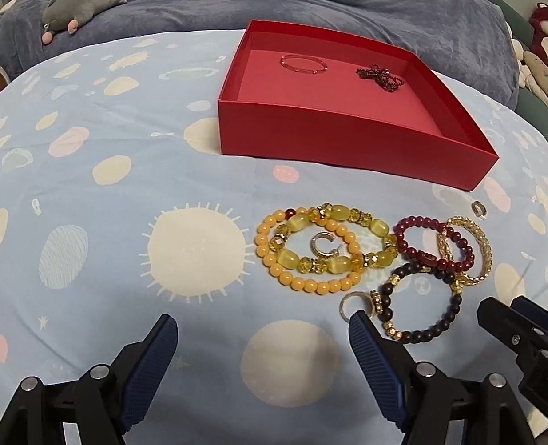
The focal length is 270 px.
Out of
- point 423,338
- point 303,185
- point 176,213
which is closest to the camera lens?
point 423,338

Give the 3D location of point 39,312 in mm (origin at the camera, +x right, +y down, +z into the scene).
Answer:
(-149, 54, 119)

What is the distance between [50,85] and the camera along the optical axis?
281 millimetres

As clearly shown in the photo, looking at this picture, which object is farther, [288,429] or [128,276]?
[128,276]

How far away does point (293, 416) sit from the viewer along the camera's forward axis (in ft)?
0.366

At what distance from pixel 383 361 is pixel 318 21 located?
939mm

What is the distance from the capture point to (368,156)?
0.199 meters

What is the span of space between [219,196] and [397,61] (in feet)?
1.154

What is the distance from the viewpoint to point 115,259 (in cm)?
14.9

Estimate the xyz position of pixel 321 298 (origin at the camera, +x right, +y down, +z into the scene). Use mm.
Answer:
(27, 43, 150)

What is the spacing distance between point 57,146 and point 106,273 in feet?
0.546

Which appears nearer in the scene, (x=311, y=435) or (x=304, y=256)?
(x=311, y=435)

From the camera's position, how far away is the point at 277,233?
0.167 meters

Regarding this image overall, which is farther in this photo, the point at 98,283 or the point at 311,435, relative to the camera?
the point at 98,283

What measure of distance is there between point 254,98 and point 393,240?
18.7 cm

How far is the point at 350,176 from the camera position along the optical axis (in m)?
0.206

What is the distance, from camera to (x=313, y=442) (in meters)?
0.104

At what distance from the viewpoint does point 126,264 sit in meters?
0.147

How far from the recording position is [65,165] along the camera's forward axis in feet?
0.616

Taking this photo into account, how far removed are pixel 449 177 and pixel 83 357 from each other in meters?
0.304

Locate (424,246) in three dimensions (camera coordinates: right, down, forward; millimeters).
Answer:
(111, 16, 179)

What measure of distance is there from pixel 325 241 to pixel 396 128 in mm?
97

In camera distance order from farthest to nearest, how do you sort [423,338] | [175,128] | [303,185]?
1. [175,128]
2. [303,185]
3. [423,338]
